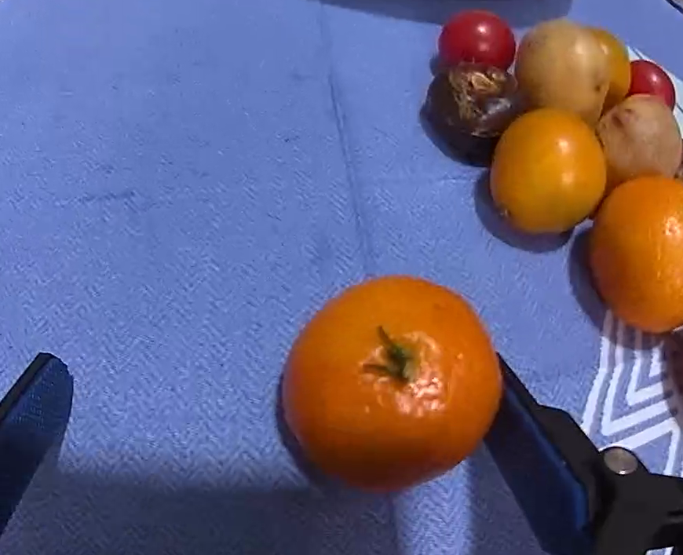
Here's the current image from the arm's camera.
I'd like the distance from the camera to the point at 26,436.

I'd estimate 0.079 m.

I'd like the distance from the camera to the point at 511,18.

I'd estimate 0.228 m.

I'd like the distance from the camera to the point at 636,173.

I'd estimate 0.136 m.

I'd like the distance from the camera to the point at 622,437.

I'd estimate 0.119 m.

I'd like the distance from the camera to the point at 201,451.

I'd estimate 0.106 m.

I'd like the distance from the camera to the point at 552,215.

I'd estimate 0.133 m.

